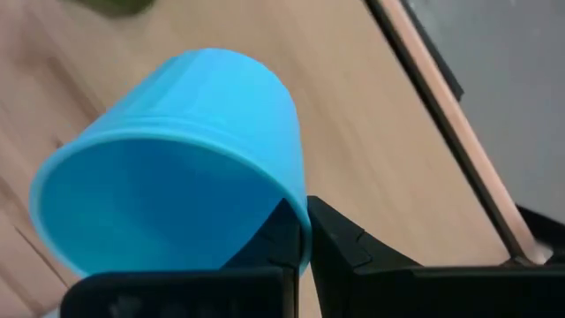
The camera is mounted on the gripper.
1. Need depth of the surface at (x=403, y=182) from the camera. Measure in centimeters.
It's roughly 23.8 centimeters from the lens.
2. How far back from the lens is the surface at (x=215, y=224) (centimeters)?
The surface at (x=215, y=224) sits about 13.8 centimeters away.
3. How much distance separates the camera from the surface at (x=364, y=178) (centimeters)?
Depth: 23.5 centimeters.
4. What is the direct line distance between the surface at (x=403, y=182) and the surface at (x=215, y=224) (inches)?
Best guess: 6.6 inches.
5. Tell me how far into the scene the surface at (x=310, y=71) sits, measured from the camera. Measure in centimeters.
21.9 centimeters from the camera.
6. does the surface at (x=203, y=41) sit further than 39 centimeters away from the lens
no
